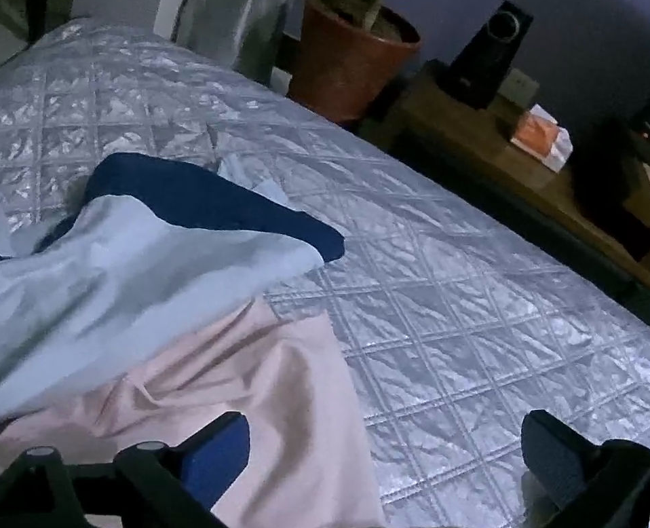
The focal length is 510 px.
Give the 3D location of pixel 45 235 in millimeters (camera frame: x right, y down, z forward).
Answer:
(-172, -20, 275)

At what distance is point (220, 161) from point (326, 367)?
0.196m

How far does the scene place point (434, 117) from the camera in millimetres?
959

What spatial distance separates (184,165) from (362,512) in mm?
267

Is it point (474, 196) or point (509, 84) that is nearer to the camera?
point (474, 196)

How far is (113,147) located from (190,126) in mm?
77

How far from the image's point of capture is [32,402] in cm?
18.1

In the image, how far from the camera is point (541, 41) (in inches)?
43.66

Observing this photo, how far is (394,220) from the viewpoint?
44.5 centimetres

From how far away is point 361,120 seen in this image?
3.392ft

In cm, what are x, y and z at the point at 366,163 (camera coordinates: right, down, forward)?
(3.9, -10.0, 49.2)

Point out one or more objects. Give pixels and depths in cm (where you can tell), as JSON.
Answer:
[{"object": "silver quilted bed", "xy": [456, 314], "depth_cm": 40.0}, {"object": "potted plant", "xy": [355, 49], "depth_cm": 86.7}, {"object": "speaker", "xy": [490, 49], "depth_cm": 97.7}, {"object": "orange box", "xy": [540, 138], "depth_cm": 98.6}, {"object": "pink garment", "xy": [252, 402]}]

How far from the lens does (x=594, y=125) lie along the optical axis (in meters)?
1.178

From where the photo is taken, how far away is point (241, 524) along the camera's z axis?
0.752 ft

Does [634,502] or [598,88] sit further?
[598,88]

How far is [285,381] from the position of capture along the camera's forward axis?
0.883ft

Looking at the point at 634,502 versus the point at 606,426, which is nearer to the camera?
the point at 634,502

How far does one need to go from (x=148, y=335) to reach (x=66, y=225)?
103mm
